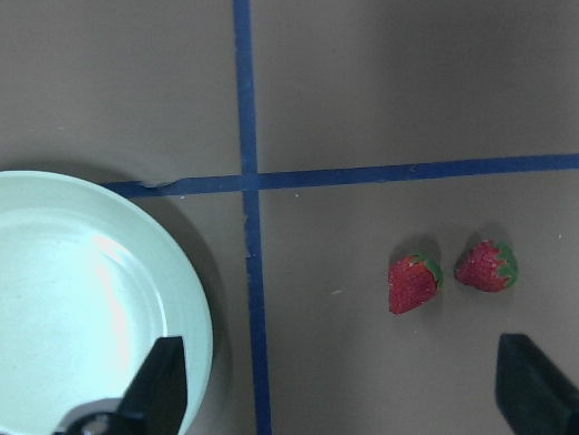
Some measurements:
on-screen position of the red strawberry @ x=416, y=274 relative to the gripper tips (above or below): above
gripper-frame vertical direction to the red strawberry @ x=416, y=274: down
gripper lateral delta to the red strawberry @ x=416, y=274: 5.3 centimetres to the right
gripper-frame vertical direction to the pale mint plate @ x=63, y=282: down
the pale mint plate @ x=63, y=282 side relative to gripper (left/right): left
